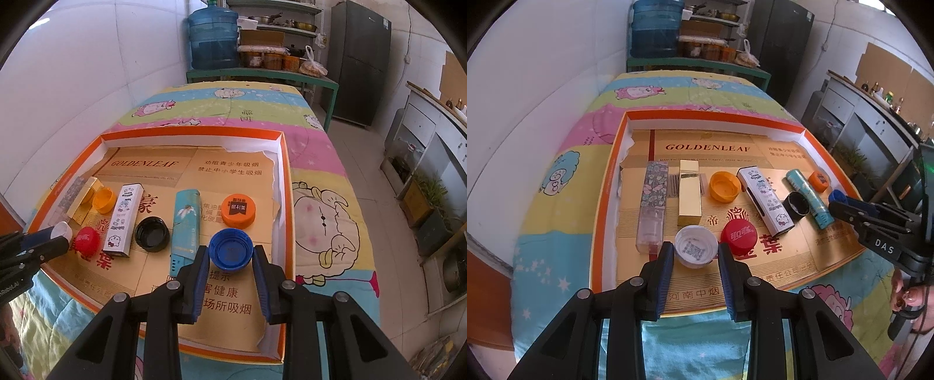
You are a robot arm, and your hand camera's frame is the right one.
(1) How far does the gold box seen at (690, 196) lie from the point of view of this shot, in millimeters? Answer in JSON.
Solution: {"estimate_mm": 145}
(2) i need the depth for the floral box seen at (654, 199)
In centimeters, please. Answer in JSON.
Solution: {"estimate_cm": 13.7}
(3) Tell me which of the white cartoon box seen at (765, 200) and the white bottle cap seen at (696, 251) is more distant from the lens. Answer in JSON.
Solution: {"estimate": "white cartoon box"}
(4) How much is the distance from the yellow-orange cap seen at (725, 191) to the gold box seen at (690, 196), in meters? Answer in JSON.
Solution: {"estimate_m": 0.041}
